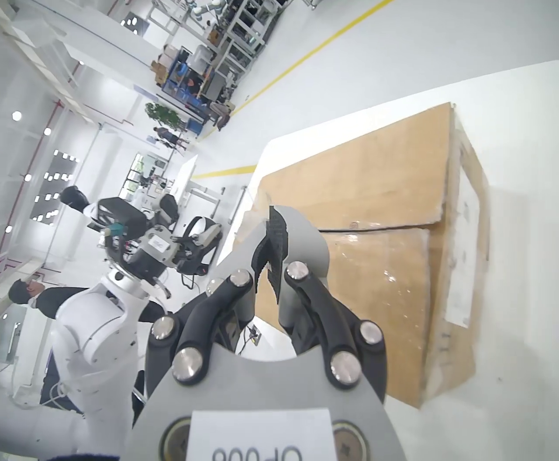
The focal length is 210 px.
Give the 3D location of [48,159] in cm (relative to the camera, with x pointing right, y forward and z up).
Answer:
(-663.2, 561.5, 171.2)

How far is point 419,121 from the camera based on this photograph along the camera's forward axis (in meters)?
0.19

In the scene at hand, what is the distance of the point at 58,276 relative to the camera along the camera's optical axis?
5.33 meters

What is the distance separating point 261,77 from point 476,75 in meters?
3.10

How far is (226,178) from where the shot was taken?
2900 millimetres

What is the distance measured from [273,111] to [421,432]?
106.63 inches

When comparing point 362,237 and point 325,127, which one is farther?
point 325,127

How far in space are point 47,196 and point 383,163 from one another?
8516mm

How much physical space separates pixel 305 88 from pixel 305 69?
333mm

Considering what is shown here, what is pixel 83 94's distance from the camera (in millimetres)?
6012

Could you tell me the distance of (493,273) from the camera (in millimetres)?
221

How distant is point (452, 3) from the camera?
1.04 meters

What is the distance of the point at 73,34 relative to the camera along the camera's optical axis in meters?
4.21

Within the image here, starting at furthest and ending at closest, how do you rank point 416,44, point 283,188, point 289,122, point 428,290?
point 289,122 → point 416,44 → point 283,188 → point 428,290

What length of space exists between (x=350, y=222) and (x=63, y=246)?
7881mm

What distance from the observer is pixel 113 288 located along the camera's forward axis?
0.31 m

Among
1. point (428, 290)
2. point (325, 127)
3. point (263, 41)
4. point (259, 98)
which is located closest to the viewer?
point (428, 290)

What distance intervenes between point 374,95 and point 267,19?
3.89 metres

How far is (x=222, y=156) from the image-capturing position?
3.44 metres

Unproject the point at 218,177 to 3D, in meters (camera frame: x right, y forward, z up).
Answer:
(-0.897, 3.232, 0.643)

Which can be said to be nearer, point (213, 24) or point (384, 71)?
point (384, 71)

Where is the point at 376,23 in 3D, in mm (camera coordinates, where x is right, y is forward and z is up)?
(769, 1514, 1507)

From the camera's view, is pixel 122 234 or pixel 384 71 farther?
pixel 384 71
